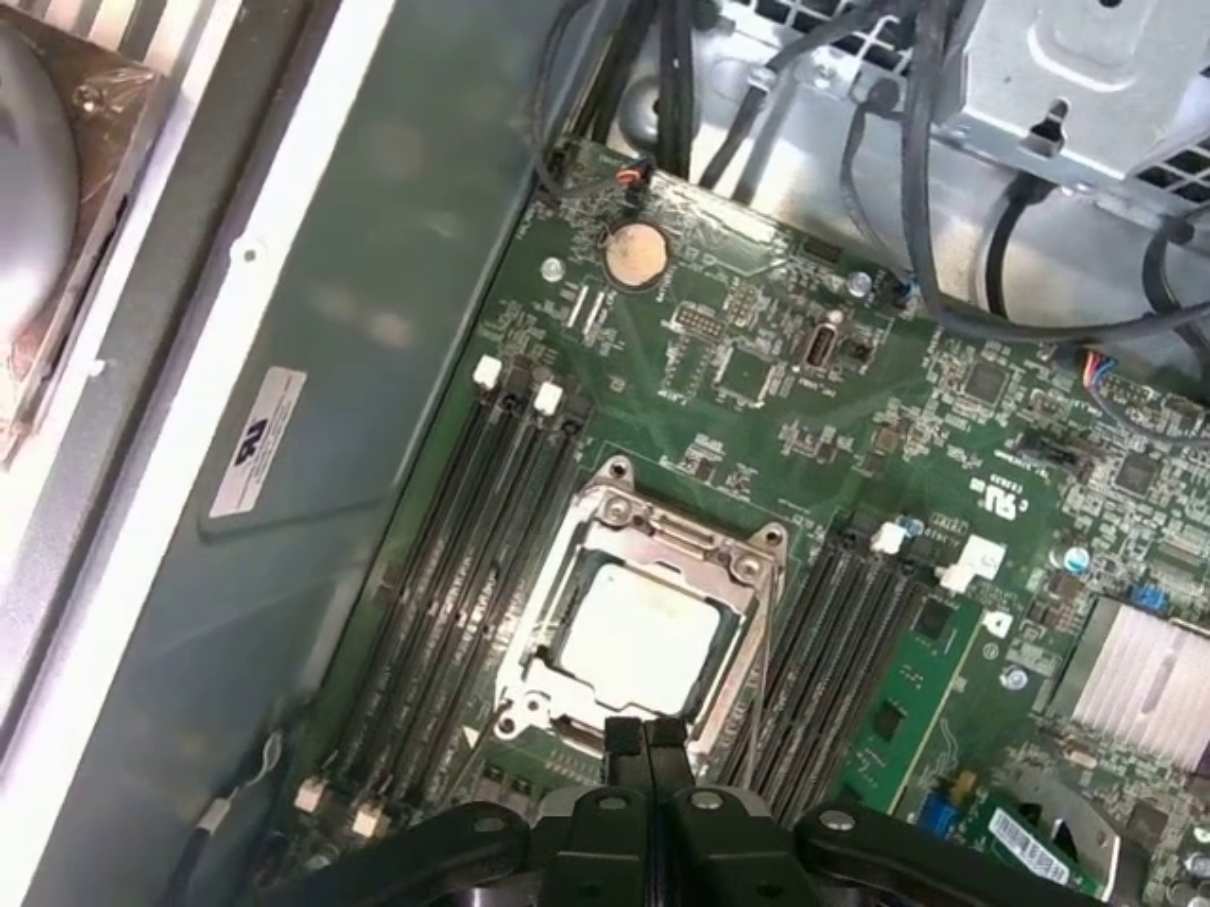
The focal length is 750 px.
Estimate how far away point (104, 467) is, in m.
0.101
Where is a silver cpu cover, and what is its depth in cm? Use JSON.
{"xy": [639, 624], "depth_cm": 24.2}
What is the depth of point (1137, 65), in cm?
16.3
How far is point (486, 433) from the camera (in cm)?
24.9
